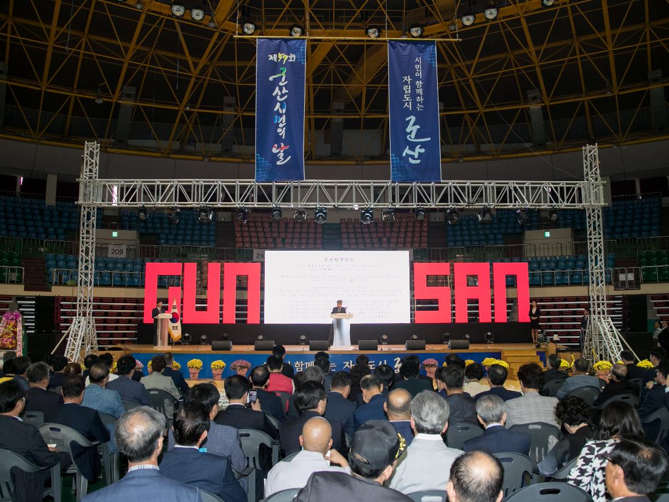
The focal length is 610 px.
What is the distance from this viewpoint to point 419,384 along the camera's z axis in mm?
7555

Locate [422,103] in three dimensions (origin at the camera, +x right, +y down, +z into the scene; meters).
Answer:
(2.09, -3.49, 14.41)

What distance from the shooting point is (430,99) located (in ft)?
47.3

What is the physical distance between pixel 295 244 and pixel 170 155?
23.9 feet

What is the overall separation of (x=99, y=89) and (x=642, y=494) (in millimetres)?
26034

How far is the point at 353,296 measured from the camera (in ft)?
68.4

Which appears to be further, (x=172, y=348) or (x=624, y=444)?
(x=172, y=348)

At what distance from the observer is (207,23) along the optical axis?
2043 centimetres

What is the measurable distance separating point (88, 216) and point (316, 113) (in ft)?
37.2

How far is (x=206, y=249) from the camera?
28044 millimetres

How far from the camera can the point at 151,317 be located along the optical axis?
2008cm

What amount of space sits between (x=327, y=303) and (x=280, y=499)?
1729 cm

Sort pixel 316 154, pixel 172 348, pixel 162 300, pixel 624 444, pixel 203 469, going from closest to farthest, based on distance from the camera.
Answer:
1. pixel 624 444
2. pixel 203 469
3. pixel 172 348
4. pixel 162 300
5. pixel 316 154

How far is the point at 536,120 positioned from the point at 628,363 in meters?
18.8

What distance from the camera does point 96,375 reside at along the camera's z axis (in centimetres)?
740

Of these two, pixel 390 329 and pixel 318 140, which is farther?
pixel 318 140

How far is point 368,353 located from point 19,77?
804 inches

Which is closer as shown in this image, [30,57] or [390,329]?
[390,329]

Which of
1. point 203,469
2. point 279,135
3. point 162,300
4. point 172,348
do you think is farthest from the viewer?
point 162,300

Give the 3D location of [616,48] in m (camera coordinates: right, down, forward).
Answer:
(10.17, -7.29, 21.87)

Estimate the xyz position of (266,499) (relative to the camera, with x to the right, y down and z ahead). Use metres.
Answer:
(-0.39, 1.43, 3.53)

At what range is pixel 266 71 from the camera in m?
14.4

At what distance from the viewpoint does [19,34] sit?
2342cm
